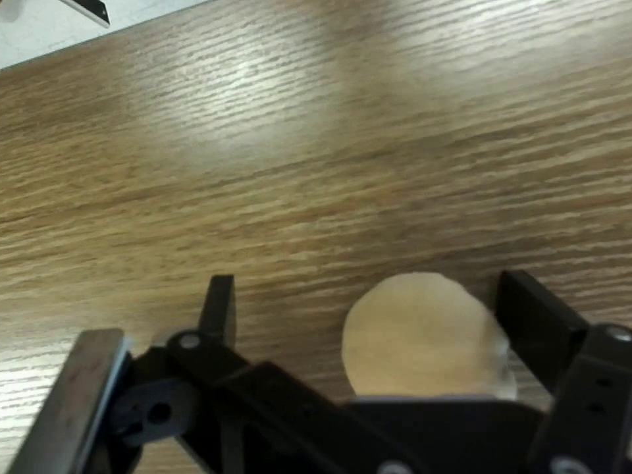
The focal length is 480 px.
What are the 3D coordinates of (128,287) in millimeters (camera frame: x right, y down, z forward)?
(-76, 21, 193)

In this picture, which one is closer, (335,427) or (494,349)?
(335,427)

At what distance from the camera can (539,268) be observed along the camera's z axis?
16.7cm

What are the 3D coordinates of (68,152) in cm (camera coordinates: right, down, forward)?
(-10.1, -3.5, 19.2)

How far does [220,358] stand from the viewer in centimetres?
10.5

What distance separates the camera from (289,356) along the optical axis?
0.18 m

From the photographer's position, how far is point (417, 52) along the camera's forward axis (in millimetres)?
165

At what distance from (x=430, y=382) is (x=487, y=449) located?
71mm

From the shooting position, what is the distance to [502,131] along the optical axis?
16.4 cm

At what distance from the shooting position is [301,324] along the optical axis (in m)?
0.18

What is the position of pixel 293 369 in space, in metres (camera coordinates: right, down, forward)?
(-0.009, 0.051, 0.185)

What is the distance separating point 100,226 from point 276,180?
7.6 cm

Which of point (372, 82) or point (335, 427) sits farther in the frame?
point (372, 82)

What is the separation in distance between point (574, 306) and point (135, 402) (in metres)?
0.14

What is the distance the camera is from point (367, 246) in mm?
175

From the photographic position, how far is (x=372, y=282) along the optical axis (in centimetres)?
17.6

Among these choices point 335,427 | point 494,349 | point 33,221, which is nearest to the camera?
point 335,427

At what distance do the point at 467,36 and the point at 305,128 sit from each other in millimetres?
61

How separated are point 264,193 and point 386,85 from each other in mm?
57

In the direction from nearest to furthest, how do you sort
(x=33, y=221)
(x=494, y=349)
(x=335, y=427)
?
(x=335, y=427)
(x=494, y=349)
(x=33, y=221)

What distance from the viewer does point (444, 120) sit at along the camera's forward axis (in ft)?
0.55

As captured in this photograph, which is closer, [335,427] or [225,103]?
[335,427]

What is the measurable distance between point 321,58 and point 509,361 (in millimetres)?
124
